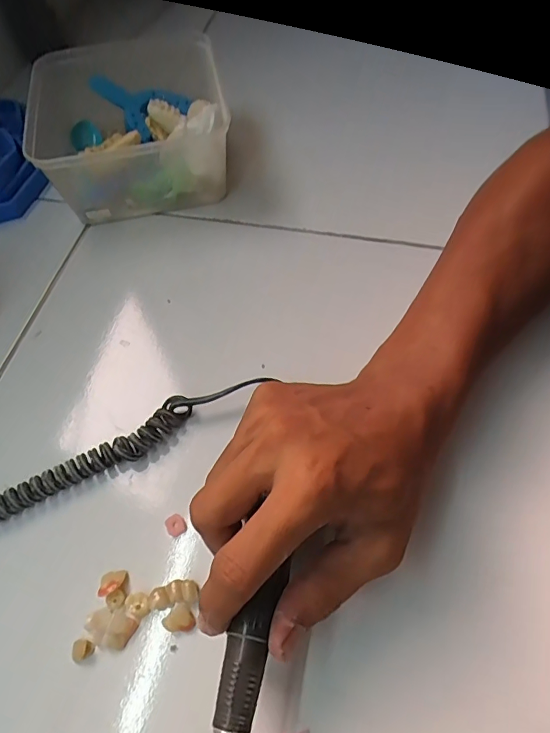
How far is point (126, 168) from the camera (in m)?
0.363
